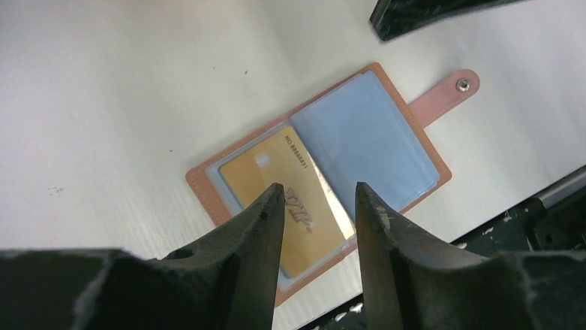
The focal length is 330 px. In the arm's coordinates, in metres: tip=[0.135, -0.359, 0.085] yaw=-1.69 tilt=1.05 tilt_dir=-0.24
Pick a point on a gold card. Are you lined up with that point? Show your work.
Gold card: at (293, 195)
Going straight down, the gripper lands at: (298, 194)
Error right in the image ≈ -0.004 m
Error up in the image ≈ -0.001 m
Image right, in the arm's axes = (cos(yaw), sin(yaw)) = (cos(-1.69), sin(-1.69)) = (-0.119, -0.993)
Image up, in the arm's axes = (-sin(yaw), cos(yaw)) = (0.993, -0.119)
Move = error right × image right + error up × image up = -0.004 × (-0.119, -0.993) + (-0.001) × (0.993, -0.119) = (-0.001, 0.004) m
Goal = tip + move = (0.135, -0.359) + (-0.001, 0.004) = (0.134, -0.355) m
Length of the move = √((-0.001)² + 0.004²) = 0.004 m
Lined up (within 0.02 m)? 0.004 < 0.02, so yes
